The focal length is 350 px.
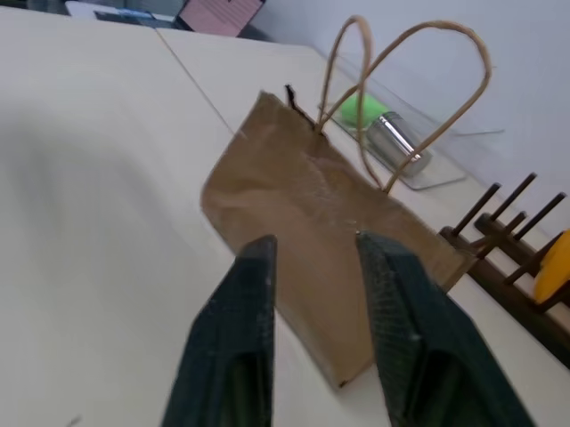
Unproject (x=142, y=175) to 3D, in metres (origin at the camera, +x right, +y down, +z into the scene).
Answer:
(-0.135, -0.036, 0.338)

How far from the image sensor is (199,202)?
0.310 m

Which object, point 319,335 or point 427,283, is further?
point 319,335

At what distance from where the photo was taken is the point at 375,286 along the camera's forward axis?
0.080 meters

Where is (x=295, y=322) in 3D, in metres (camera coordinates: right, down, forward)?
(0.010, 0.082, 0.257)

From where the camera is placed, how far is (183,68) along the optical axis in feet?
1.701

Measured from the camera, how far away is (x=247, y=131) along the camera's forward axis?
276mm

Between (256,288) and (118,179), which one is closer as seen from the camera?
(256,288)

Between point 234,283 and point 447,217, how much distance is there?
17.85 inches

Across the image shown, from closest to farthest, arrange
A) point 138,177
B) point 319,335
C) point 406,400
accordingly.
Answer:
point 406,400 < point 319,335 < point 138,177

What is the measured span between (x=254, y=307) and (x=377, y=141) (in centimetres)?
49.8

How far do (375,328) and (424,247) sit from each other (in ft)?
0.449

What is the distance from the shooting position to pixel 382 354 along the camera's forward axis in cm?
7.3

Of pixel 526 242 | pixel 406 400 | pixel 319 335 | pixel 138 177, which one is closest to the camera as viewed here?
pixel 406 400

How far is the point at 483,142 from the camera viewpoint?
1.887 feet

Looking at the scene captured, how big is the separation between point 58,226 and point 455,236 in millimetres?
405

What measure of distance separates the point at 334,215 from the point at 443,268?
0.076m

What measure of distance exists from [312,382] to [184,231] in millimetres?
160

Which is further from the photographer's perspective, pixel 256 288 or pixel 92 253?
pixel 92 253

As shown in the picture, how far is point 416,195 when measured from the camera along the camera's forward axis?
48.2 cm

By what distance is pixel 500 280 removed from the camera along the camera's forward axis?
14.59 inches

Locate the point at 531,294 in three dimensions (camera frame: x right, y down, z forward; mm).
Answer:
(276, 91, 379)

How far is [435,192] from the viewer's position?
504 millimetres
